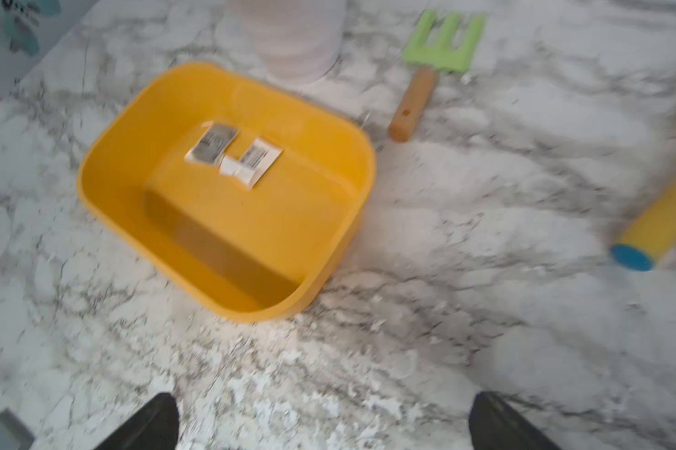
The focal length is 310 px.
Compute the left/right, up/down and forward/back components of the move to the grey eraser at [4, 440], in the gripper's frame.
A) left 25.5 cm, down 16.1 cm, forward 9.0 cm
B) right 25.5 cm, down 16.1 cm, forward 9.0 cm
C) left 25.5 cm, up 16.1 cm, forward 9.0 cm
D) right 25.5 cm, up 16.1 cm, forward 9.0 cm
A)

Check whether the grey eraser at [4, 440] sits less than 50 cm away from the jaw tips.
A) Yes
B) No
A)

